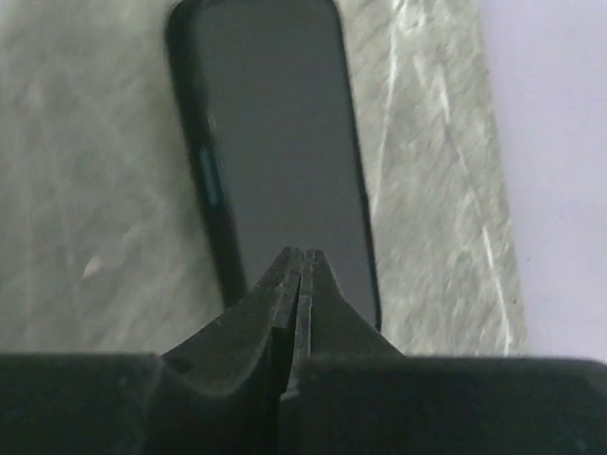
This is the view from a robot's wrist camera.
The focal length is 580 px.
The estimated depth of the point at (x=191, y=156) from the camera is 179 mm.
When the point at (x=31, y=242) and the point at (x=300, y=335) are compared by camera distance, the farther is the point at (x=31, y=242).
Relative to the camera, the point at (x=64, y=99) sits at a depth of 148 mm.
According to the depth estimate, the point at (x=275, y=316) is 99 mm from the camera.
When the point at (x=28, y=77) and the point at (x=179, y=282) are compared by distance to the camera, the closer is the point at (x=28, y=77).
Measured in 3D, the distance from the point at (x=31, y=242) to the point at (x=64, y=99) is 37 mm.
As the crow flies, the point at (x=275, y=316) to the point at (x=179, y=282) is 90 mm.
